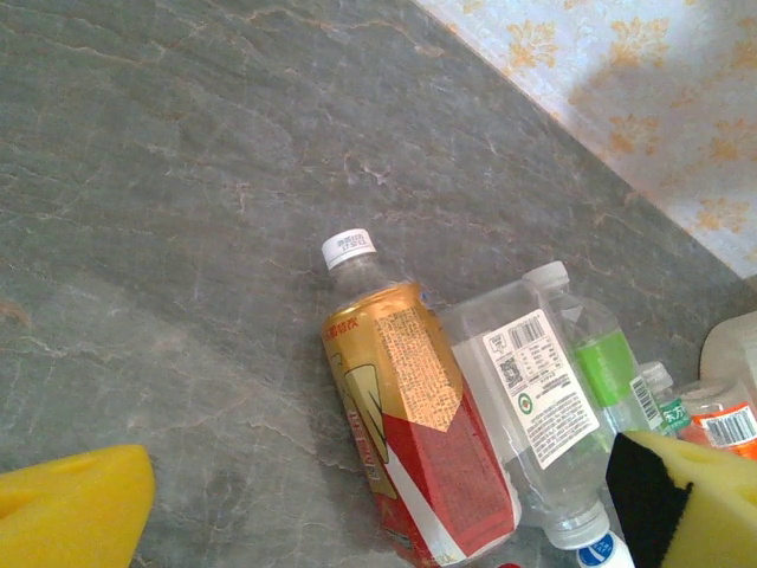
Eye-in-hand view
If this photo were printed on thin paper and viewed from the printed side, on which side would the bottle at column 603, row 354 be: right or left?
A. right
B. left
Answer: A. right
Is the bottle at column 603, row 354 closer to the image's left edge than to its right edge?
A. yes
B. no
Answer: B. no
